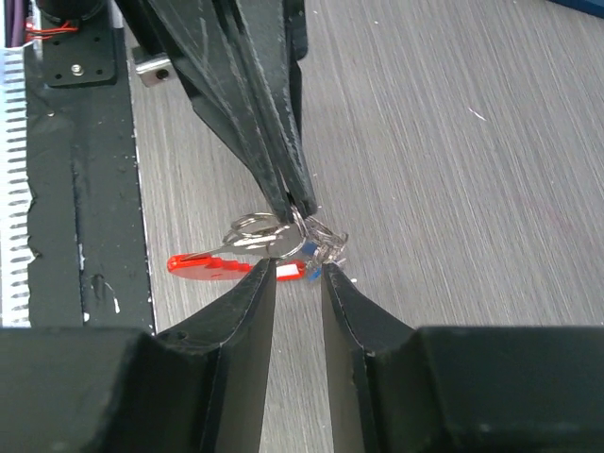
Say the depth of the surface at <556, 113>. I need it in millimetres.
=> 426 mm
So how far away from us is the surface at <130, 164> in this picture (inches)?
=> 14.4 in
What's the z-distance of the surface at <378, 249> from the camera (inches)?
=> 14.5 in
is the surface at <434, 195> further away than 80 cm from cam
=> nope
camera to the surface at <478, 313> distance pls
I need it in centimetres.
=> 36.3 cm
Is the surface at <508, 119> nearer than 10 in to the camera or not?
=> nope
